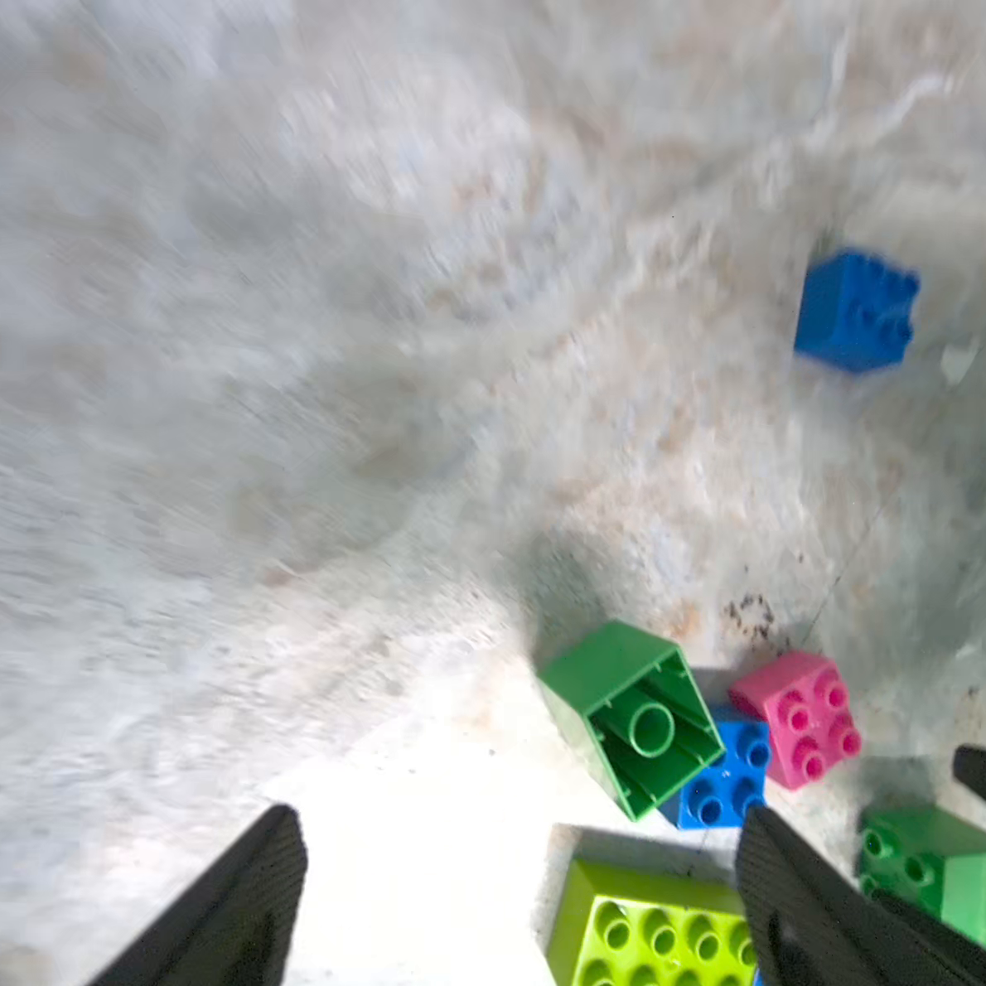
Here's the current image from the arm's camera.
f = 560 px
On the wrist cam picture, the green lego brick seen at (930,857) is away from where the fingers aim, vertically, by 4.0 inches down.
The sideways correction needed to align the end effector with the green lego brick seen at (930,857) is 5.6 inches to the right.
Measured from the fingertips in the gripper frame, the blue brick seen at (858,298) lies 4.7 inches to the right, 2.4 inches up and 5.6 inches forward.
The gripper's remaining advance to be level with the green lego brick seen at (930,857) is 2.3 inches.
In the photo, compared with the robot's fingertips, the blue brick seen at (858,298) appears higher.
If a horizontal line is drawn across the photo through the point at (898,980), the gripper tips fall above it.
